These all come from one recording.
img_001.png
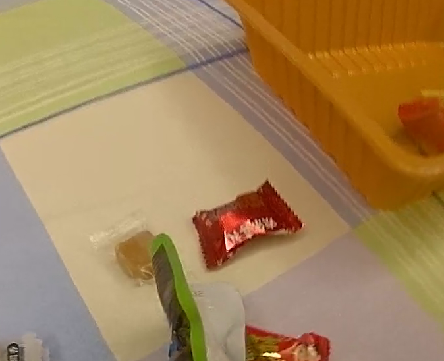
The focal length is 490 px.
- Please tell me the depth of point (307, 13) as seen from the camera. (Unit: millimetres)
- The depth is 367 mm.
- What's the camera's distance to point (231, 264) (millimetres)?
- It's about 243 mm away.
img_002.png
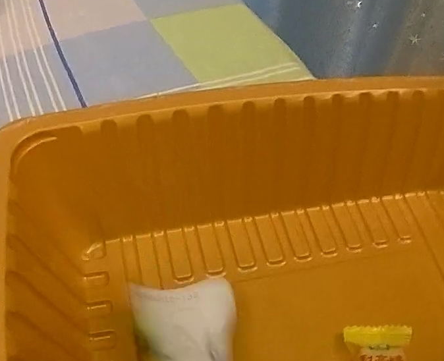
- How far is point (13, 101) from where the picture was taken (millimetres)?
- The depth is 307 mm.
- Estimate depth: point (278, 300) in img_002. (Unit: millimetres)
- 222 mm.
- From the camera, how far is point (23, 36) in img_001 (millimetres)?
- It's 374 mm away.
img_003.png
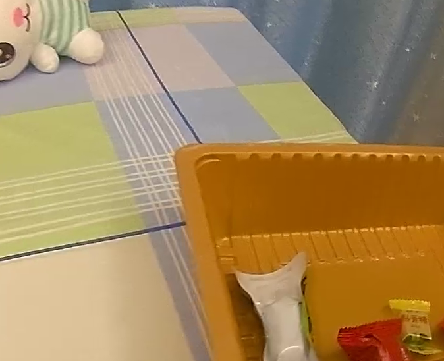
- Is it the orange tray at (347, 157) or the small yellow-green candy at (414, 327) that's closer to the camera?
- It's the small yellow-green candy.
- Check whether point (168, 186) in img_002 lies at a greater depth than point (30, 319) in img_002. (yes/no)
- Yes
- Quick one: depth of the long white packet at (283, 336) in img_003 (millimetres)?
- Close to 268 mm.
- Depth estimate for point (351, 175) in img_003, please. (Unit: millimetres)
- Depth: 351 mm.
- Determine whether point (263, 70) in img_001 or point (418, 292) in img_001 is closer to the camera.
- Point (418, 292) in img_001 is closest.
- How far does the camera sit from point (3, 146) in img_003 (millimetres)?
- Approximately 395 mm.
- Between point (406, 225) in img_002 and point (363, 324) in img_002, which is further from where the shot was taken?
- Point (406, 225) in img_002 is more distant.
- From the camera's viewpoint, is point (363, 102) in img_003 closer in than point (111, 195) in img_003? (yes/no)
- No
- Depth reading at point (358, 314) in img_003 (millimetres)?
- I'd say 317 mm.
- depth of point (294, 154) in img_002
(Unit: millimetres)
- The depth is 237 mm.
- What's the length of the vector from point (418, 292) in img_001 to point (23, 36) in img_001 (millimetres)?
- The distance is about 347 mm.
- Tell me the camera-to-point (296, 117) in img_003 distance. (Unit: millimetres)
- Estimated at 488 mm.
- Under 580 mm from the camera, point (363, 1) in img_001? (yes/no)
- Yes
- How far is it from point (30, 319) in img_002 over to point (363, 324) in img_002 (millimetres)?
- Close to 147 mm.
